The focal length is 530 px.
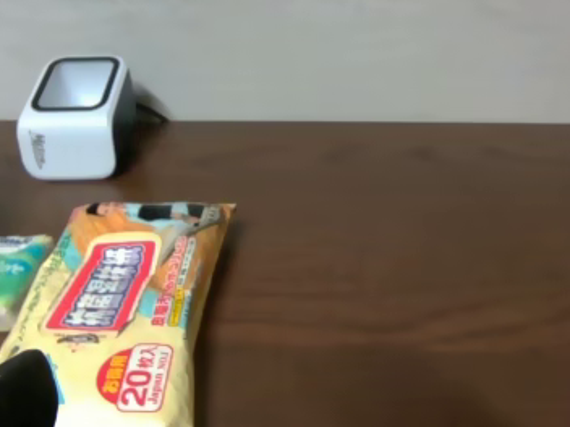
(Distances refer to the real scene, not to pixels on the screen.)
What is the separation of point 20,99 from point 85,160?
0.667 feet

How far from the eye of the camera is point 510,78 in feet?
1.85

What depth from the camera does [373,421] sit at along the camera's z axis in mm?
274

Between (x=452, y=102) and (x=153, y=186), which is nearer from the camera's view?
(x=153, y=186)

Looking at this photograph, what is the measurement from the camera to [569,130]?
1.866ft

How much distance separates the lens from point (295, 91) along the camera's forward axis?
0.59 m

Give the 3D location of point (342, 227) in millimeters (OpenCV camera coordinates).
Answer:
(47, 11, 426)

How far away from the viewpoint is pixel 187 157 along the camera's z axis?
0.54 metres

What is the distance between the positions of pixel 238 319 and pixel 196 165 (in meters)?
0.23

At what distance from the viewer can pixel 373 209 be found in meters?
0.45

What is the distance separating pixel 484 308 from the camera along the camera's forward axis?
0.34m

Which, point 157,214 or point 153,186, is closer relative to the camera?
point 157,214

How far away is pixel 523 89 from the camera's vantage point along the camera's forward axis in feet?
1.87

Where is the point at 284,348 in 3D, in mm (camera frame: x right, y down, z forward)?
(0, 81, 319)

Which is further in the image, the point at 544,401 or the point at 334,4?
the point at 334,4

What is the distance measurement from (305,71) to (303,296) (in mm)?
310

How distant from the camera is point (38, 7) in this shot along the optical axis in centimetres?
57.0

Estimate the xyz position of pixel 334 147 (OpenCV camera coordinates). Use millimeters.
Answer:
(52, -69, 549)

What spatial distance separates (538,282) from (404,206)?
0.13m

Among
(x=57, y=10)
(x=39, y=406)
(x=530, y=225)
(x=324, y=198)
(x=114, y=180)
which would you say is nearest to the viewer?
(x=39, y=406)

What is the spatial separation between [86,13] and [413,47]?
0.35 m

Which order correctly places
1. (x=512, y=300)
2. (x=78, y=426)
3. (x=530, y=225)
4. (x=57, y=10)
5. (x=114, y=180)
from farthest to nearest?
1. (x=57, y=10)
2. (x=114, y=180)
3. (x=530, y=225)
4. (x=512, y=300)
5. (x=78, y=426)

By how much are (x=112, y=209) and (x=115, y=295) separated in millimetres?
83
